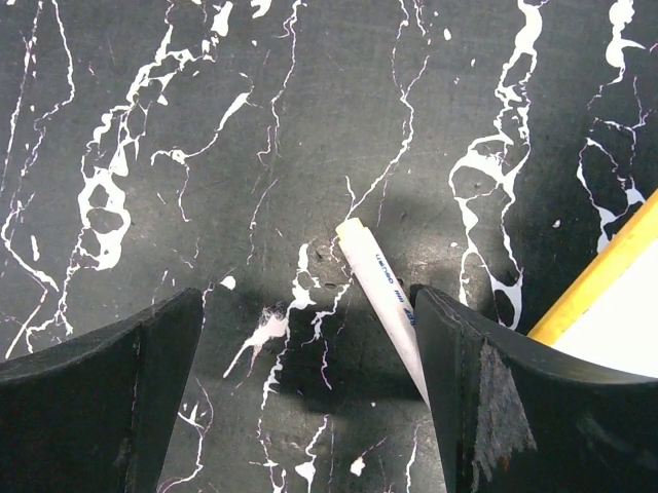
distance from camera to the point at [630, 331]? Give it in cm. Roughly is fine. Leave out the unit.
11
If I drew a straight line from the point at [97, 42] to the point at [406, 447], how long would it be? Give it in cm. Roughly is fine. Leave out the unit.
22
From where this photo was taken, how far away is the point at [52, 359]? Give it in cm. Roughly is fine. Leave out the unit.
8
Is the camera more than 10 centimeters away from the point at [97, 42]? True or false?
True.
Tell me the distance between the camera and the point at [406, 447]. Give it in cm. Roughly is fine. Leave out the unit.
16
10 centimeters — is the point at [246, 261] closer than that to the camera? True or false?
False.
